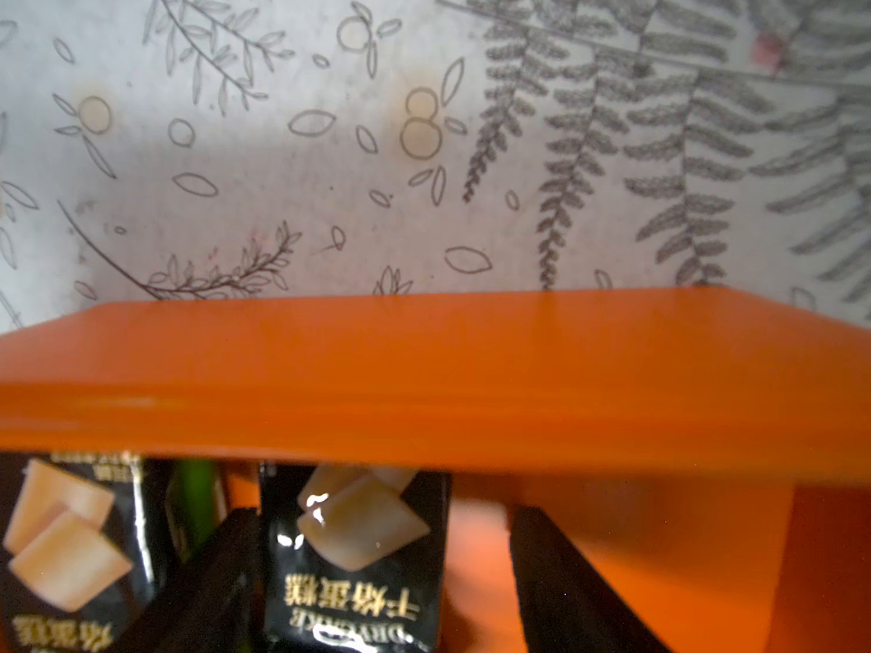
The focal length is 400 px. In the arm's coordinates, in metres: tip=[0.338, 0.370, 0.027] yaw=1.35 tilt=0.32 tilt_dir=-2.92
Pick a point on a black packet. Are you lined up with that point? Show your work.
Black packet: at (357, 567)
Where the gripper would land: (387, 529)
Offset right in the picture ~ -0.005 m
Offset up in the picture ~ -0.003 m
Picture right, in the arm's axes = (cos(yaw), sin(yaw)) = (cos(1.35), sin(1.35)) = (0.219, 0.976)
Picture up, in the arm's axes = (-sin(yaw), cos(yaw)) = (-0.976, 0.219)
Move = offset right * picture right + offset up * picture up = -0.005 * (0.219, 0.976) + (-0.003) * (-0.976, 0.219) = (0.002, -0.006) m
New position = tip + move = (0.338, 0.370) + (0.002, -0.006) = (0.340, 0.364) m
Length of the move = sqrt(0.002**2 + (-0.006)**2) = 0.006 m
Lined up (within 0.02 m)? 0.006 < 0.02, so yes
